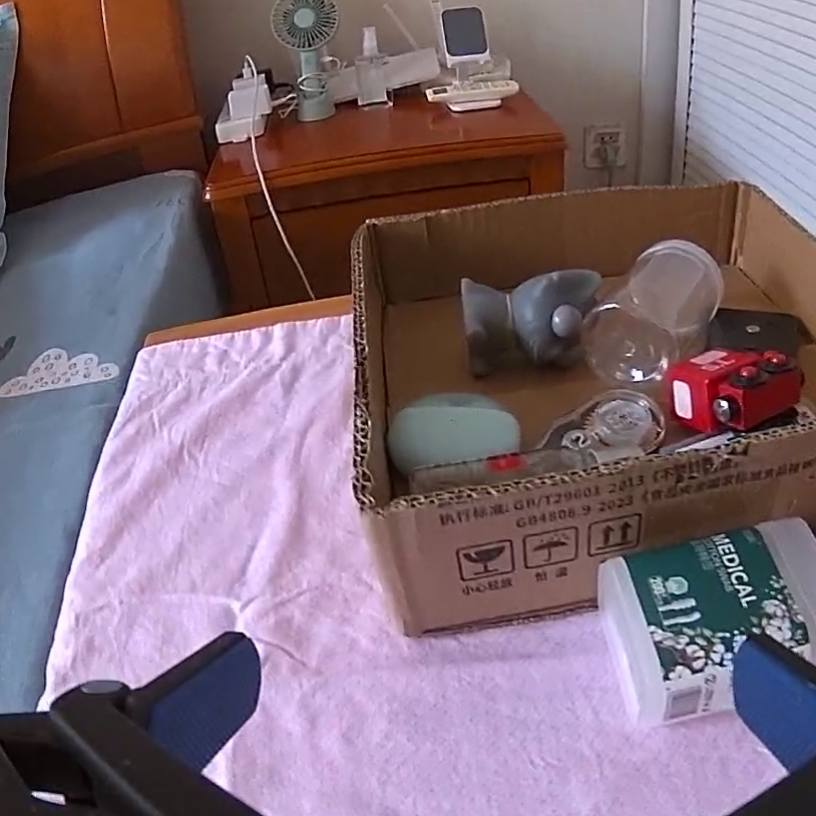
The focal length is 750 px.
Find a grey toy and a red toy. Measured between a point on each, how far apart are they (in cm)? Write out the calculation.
Grey toy: pixel (535, 322), depth ≈ 37.2 cm
Red toy: pixel (714, 390), depth ≈ 32.6 cm
Difference in the image plane ≈ 8.7 cm
Depth difference = 37.2 − 32.6 = 4.6 cm
Total distance = √(difference in the image plane² + depth difference²) = √(8.7² + 4.6²) = 9.8 cm
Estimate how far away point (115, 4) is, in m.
0.82
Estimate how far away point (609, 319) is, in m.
0.35
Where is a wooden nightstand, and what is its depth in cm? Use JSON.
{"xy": [335, 172], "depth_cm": 88.2}
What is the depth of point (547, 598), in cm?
29.2
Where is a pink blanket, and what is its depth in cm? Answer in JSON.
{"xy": [218, 507], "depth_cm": 35.8}
